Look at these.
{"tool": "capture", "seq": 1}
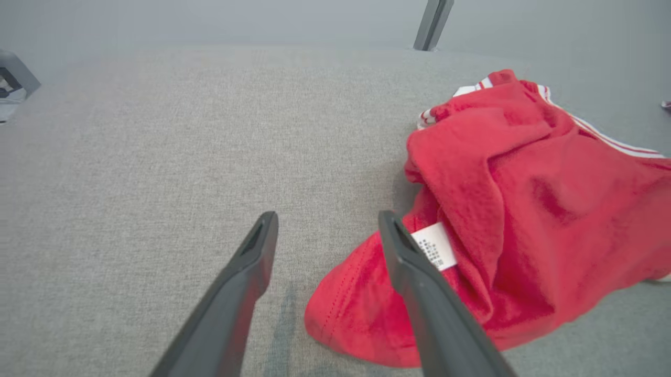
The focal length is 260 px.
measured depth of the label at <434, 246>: 6 inches.
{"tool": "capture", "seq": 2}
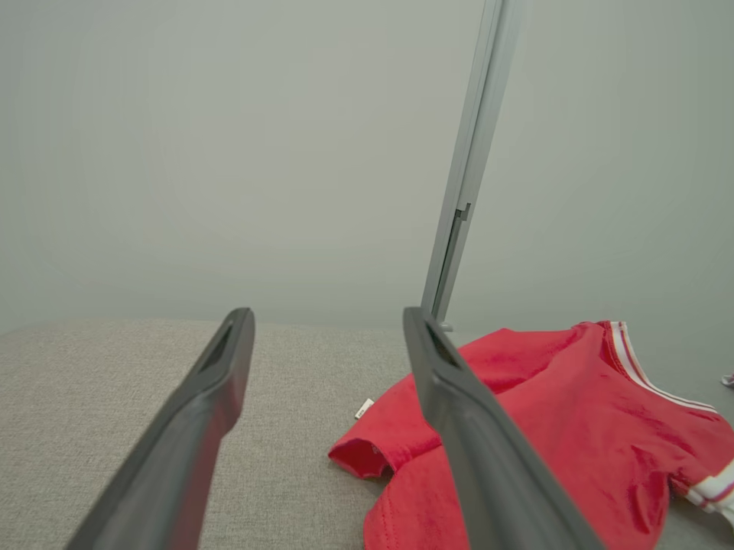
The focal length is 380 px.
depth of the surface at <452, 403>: 3 inches.
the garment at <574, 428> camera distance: 13 inches.
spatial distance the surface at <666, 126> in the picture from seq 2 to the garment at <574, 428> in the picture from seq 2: 28 inches.
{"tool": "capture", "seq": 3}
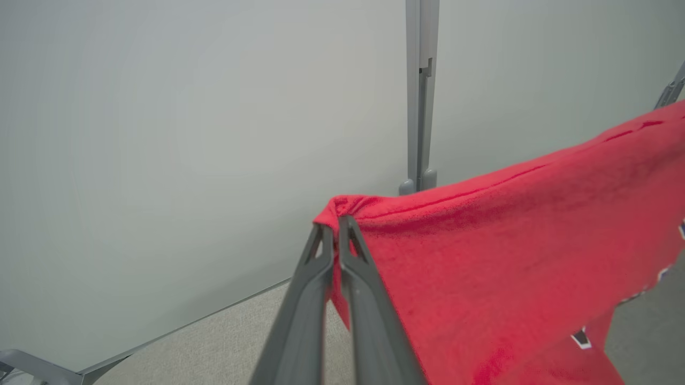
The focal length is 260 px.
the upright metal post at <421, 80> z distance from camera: 21 inches.
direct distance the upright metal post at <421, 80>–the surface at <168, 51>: 17 inches.
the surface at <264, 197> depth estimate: 21 inches.
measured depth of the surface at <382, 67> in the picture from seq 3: 18 inches.
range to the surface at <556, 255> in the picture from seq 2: 32 inches.
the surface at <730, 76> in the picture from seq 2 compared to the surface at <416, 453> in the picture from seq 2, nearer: The surface at <416, 453> in the picture from seq 2.
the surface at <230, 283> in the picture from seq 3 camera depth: 25 inches.
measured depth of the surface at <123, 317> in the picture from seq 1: 6 inches.
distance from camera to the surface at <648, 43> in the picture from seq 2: 27 inches.
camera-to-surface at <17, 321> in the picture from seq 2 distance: 26 inches.
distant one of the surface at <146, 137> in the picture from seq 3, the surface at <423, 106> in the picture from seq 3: The surface at <423, 106> in the picture from seq 3.
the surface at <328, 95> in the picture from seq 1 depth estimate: 11 inches.
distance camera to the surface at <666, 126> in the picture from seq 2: 29 inches.
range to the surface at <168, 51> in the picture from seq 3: 13 inches.
